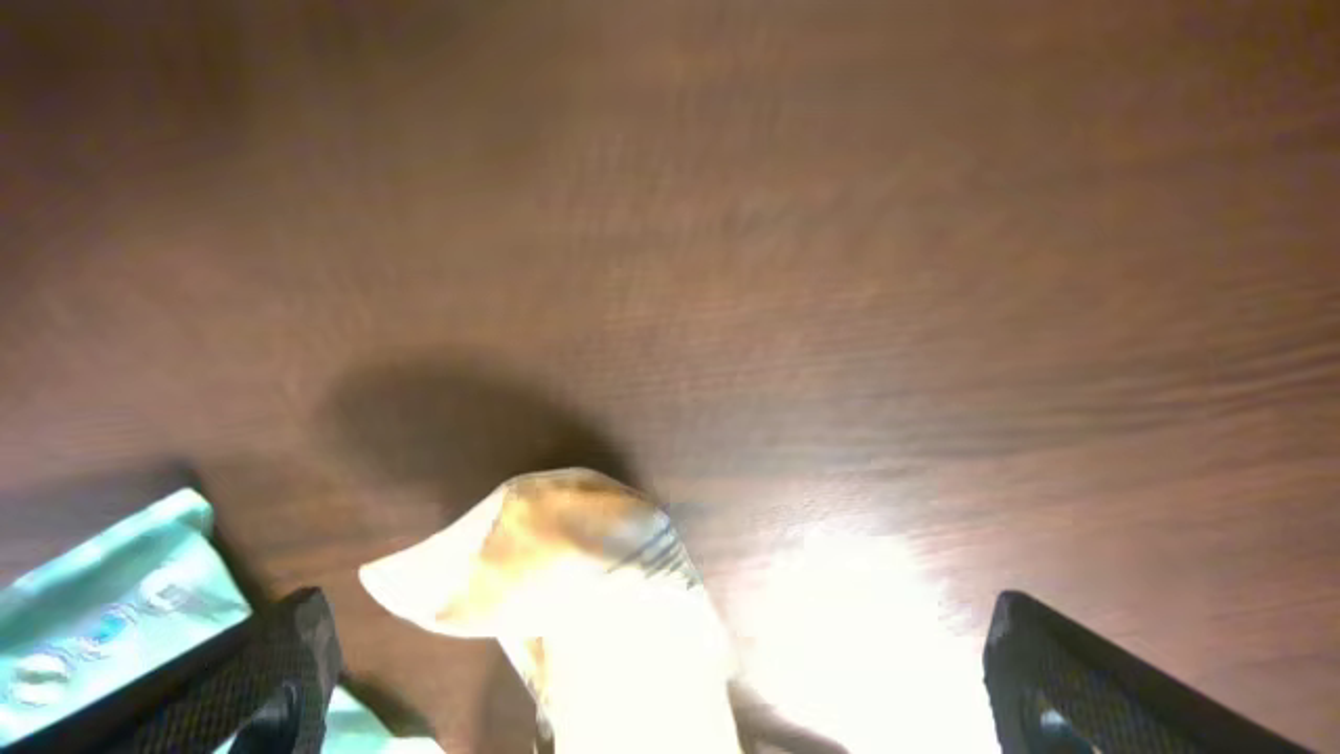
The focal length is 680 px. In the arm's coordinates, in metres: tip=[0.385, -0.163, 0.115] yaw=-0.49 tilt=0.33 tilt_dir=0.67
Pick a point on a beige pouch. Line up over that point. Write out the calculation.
Beige pouch: at (566, 566)
Going straight down, the gripper lands at: (614, 435)
Gap right in the picture ≈ -0.015 m
Gap up in the picture ≈ -0.023 m
Picture right, in the arm's axes = (cos(yaw), sin(yaw)) = (cos(-0.49), sin(-0.49)) = (0.882, -0.471)
Picture up, in the arm's axes = (-sin(yaw), cos(yaw)) = (0.471, 0.882)
Move = gap right × picture right + gap up × picture up = -0.015 × (0.882, -0.471) + (-0.023) × (0.471, 0.882) = (-0.024, -0.013) m
Target = tip + move = (0.385, -0.163) + (-0.024, -0.013) = (0.361, -0.176) m
Length of the move = √((-0.024)² + (-0.013)²) = 0.027 m
Already lined up (within 0.02 m)? 0.027 ≥ 0.02, so no
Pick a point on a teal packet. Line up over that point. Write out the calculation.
Teal packet: at (105, 608)
Going straight down, the gripper lands at: (614, 435)
Gap right in the picture ≈ -0.135 m
Gap up in the picture ≈ -0.037 m
Picture right, in the arm's axes = (cos(yaw), sin(yaw)) = (cos(-0.49), sin(-0.49)) = (0.882, -0.471)
Picture up, in the arm's axes = (-sin(yaw), cos(yaw)) = (0.471, 0.882)
Move = gap right × picture right + gap up × picture up = -0.135 × (0.882, -0.471) + (-0.037) × (0.471, 0.882) = (-0.136, 0.031) m
Target = tip + move = (0.385, -0.163) + (-0.136, 0.031) = (0.249, -0.132) m
Length of the move = √((-0.136)² + 0.031²) = 0.139 m
Already lined up (within 0.02 m)? 0.139 ≥ 0.02, so no
